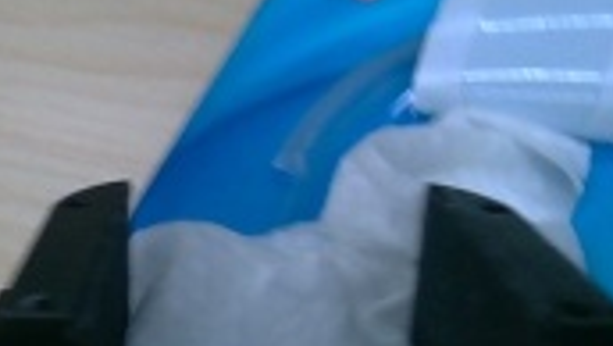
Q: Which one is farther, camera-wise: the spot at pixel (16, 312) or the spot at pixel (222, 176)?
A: Farther: the spot at pixel (222, 176)
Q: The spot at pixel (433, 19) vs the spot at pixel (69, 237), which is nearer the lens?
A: That's the spot at pixel (69, 237).
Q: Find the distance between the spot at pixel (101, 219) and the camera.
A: It's roughly 88 mm from the lens.
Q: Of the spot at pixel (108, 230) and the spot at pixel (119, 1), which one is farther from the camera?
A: Farther: the spot at pixel (119, 1)
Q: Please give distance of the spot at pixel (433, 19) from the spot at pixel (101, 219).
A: It comes to 75 mm.
